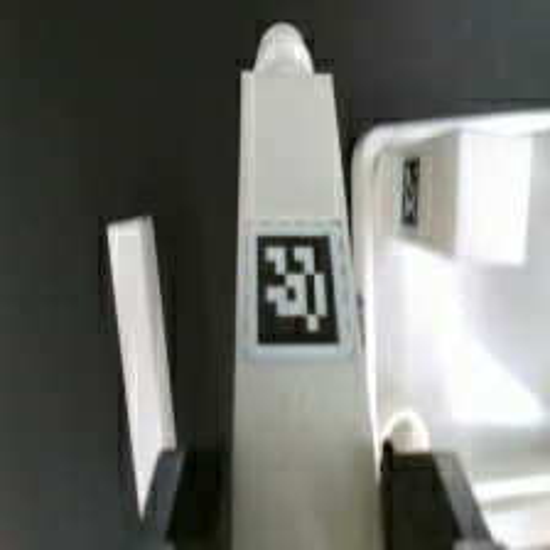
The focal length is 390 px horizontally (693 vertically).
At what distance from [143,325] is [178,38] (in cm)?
11.5

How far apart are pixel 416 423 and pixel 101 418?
22.6 cm

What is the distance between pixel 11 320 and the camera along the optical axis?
27.7 centimetres

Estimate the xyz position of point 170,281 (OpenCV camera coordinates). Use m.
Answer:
(-0.078, 0.004, 0.280)

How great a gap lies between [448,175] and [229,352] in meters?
0.173

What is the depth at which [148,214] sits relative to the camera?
27.6cm

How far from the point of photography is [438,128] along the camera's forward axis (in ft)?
0.878

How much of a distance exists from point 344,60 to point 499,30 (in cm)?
11.2

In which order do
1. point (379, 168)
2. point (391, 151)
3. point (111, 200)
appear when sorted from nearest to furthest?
point (391, 151) < point (379, 168) < point (111, 200)

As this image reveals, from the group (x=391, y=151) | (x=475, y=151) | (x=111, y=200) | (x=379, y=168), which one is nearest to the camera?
(x=475, y=151)

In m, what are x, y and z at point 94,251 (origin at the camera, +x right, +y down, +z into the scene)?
(-0.131, -0.008, 0.277)

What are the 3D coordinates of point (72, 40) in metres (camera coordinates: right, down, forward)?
(-0.142, -0.089, 0.267)

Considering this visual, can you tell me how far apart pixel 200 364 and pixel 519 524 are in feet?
0.776

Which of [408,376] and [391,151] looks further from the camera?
[408,376]

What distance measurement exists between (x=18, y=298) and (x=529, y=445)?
1.257ft

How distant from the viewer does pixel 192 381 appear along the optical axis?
286 millimetres

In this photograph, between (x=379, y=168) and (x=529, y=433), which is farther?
(x=529, y=433)

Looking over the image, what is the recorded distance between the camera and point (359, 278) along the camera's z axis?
0.267 meters

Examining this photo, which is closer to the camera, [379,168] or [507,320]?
[379,168]

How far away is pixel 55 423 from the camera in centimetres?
28.3

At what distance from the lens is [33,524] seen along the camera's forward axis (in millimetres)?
287

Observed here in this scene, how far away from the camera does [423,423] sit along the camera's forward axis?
29.3 cm

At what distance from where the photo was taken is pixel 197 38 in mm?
271
